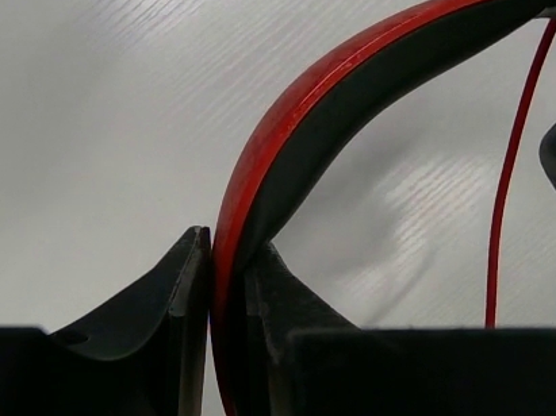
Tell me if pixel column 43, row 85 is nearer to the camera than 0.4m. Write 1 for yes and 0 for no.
1
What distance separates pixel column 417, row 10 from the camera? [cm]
11.4cm
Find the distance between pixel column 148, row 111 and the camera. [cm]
27.5cm
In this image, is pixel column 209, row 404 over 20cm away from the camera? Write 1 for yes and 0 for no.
1
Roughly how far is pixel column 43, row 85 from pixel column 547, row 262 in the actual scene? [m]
0.305m
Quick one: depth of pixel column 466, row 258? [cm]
31.9cm
